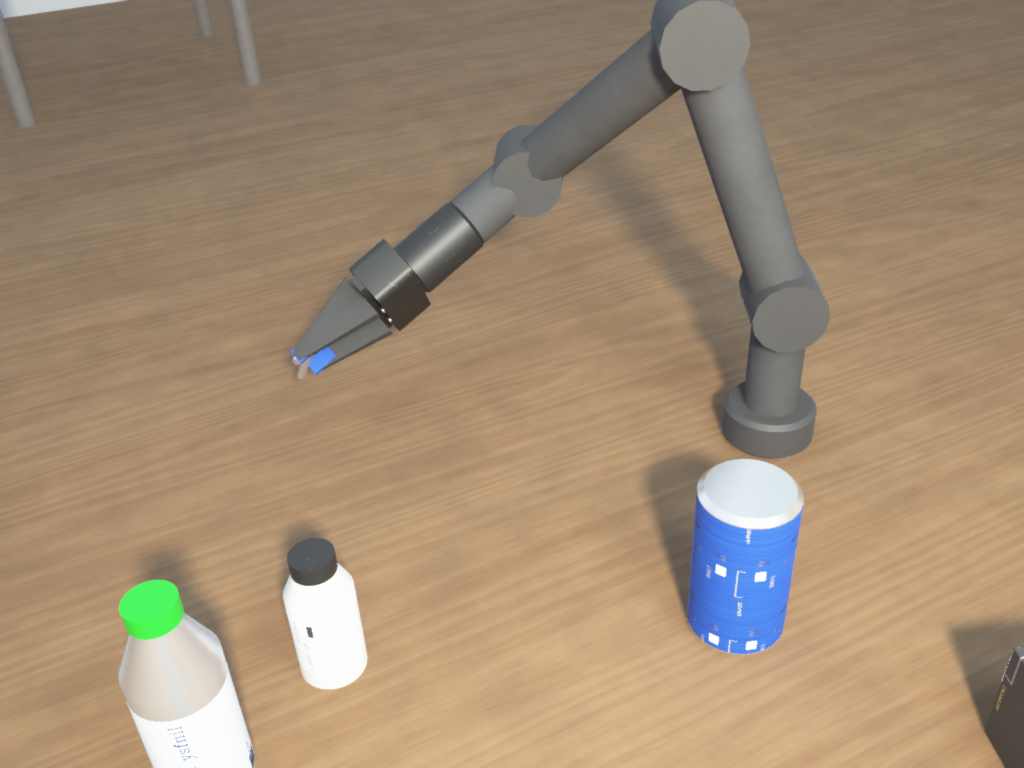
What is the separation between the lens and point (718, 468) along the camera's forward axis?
0.646 meters

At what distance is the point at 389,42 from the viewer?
1955 mm

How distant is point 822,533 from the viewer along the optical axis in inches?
30.16

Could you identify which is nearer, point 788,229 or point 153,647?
point 153,647

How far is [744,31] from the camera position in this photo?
2.128ft

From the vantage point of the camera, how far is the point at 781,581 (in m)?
0.638

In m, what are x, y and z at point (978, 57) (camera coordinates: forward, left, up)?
(1.714, -0.802, 0.562)

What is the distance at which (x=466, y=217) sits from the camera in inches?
32.83

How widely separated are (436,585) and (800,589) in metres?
0.265

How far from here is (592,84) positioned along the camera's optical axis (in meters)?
0.748

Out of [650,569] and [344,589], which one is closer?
[344,589]

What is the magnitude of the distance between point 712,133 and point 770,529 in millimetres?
282

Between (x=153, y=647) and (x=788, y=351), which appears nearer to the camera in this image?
(x=153, y=647)

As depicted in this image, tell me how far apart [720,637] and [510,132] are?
1.508ft

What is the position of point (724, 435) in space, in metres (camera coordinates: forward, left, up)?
(0.864, -0.184, -0.045)

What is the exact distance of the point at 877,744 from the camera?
0.611m

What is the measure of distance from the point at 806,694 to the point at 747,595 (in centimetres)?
7.7

